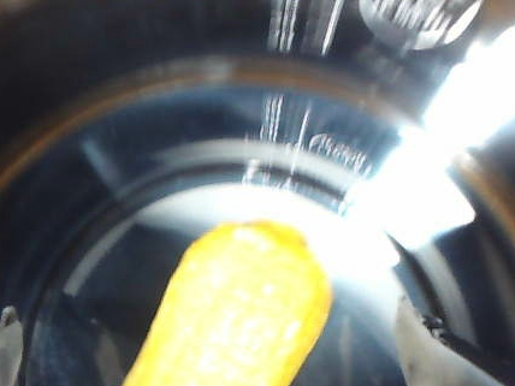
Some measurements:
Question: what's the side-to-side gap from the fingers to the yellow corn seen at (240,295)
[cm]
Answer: right by 0.7cm

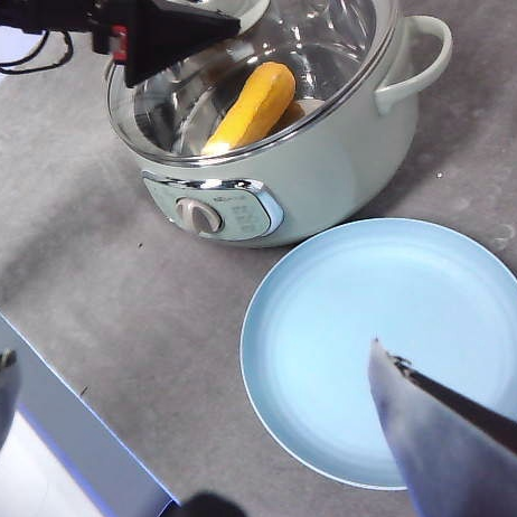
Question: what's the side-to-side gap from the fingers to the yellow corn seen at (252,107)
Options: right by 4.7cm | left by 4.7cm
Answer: right by 4.7cm

